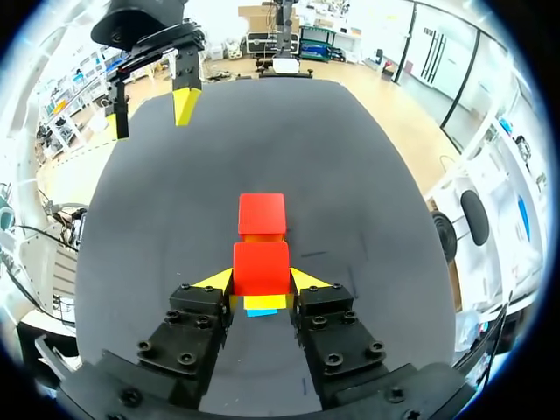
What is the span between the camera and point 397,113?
1.913m

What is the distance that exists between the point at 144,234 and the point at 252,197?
0.209 metres

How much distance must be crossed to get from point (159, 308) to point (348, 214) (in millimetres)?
291

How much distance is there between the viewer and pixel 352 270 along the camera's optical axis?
0.210 m

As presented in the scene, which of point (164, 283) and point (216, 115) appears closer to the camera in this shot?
point (164, 283)

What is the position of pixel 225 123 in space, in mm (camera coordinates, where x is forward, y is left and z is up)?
(353, 90, 168)

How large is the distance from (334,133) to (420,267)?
0.979 feet

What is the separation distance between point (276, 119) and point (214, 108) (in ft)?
0.515

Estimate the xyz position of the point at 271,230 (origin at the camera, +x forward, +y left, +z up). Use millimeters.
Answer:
(110, -2, -16)

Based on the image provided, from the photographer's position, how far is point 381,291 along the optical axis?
0.633ft

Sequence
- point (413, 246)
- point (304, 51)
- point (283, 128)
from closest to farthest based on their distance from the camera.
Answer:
point (413, 246) < point (283, 128) < point (304, 51)

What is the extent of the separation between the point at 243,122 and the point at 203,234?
24.2cm

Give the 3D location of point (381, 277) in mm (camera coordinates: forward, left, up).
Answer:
(203, -152, -99)

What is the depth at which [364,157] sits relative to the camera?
0.312 meters

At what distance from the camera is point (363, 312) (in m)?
0.181

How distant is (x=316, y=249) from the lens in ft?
0.741

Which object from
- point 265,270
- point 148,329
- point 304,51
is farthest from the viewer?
point 304,51

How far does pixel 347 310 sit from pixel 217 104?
471 mm

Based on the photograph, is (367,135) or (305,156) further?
(367,135)

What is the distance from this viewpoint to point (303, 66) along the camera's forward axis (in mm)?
2539

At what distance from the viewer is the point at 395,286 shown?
19.4 cm

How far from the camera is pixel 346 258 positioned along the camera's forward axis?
219mm

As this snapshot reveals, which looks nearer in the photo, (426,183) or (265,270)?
(265,270)
